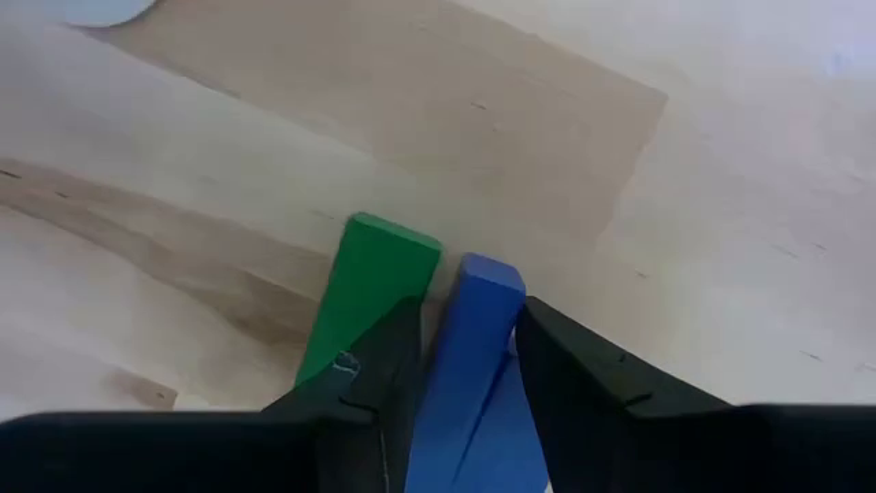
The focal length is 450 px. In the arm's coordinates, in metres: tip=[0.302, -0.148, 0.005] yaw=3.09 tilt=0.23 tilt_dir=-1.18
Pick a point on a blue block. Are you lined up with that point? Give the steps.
Blue block: at (471, 322)
Going straight down, the gripper lands at: (478, 319)
Offset right in the picture ≈ -0.001 m
Offset up in the picture ≈ 0.001 m
Picture right, in the arm's axes = (cos(yaw), sin(yaw)) = (cos(3.09), sin(3.09)) = (-0.999, 0.052)
Picture up, in the arm's axes = (-sin(yaw), cos(yaw)) = (-0.052, -0.999)
Move = offset right · picture right + offset up · picture up = -0.001 · (-0.999, 0.052) + 0.001 · (-0.052, -0.999) = (0.001, -0.001) m
Target = tip + move = (0.302, -0.148) + (0.001, -0.001) = (0.303, -0.149) m
Distance to move = √(0.001² + (-0.001)²) = 0.001 m
Lined up (within 0.02 m)? 0.001 < 0.02, so yes
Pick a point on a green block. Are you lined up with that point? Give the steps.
Green block: at (377, 280)
Going straight down, the gripper lands at: (478, 319)
Offset right in the picture ≈ -0.025 m
Offset up in the picture ≈ 0.008 m
Picture right, in the arm's axes = (cos(yaw), sin(yaw)) = (cos(3.09), sin(3.09)) = (-0.999, 0.052)
Picture up, in the arm's axes = (-sin(yaw), cos(yaw)) = (-0.052, -0.999)
Move = offset right · picture right + offset up · picture up = -0.025 · (-0.999, 0.052) + 0.008 · (-0.052, -0.999) = (0.025, -0.009) m
Target = tip + move = (0.302, -0.148) + (0.025, -0.009) = (0.327, -0.157) m
Distance to move = √(0.025² + (-0.009)²) = 0.027 m
Lined up (within 0.02 m)? 0.027 ≥ 0.02, so no
